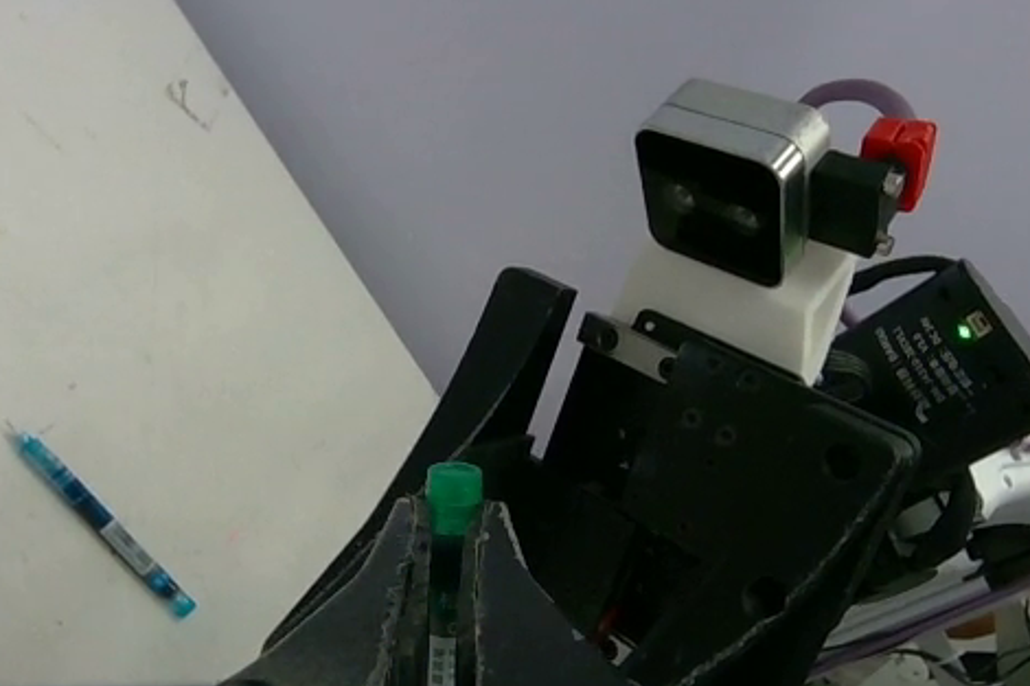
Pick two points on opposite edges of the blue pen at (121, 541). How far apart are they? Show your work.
Actual span ~ 11.5 cm
Endpoints: (17, 432), (188, 612)
Span in the image = sqrt((188 - 17)**2 + (612 - 432)**2) = 248 px
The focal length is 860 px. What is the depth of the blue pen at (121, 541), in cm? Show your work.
Distance from the camera = focal length * actual span / span in the image = 860 * 11.5 / 248 = 39.9 cm
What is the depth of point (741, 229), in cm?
20.6
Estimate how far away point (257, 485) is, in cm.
51.6
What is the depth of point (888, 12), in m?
0.677
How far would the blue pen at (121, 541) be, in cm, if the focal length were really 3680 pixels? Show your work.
Distance from the camera = focal length * actual span / span in the image = 3680 * 11.5 / 248 = 170.6 cm
